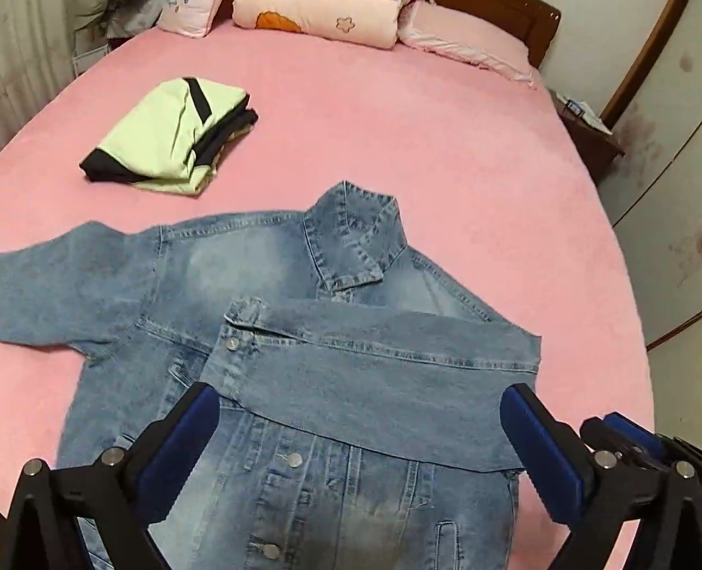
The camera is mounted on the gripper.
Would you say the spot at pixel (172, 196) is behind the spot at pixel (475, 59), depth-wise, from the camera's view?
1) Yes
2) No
2

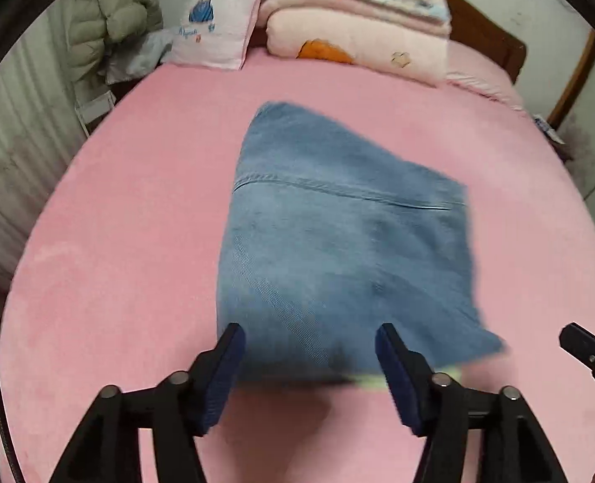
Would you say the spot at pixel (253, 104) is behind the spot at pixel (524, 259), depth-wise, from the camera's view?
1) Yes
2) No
1

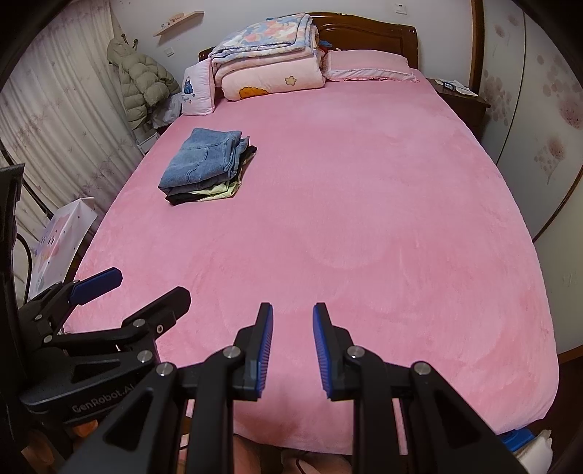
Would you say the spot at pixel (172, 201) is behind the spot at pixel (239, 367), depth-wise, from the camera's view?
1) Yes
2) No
1

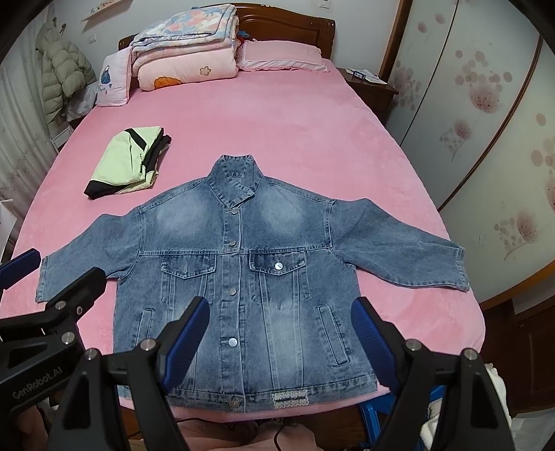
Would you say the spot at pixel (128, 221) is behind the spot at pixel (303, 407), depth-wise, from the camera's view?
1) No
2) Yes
2

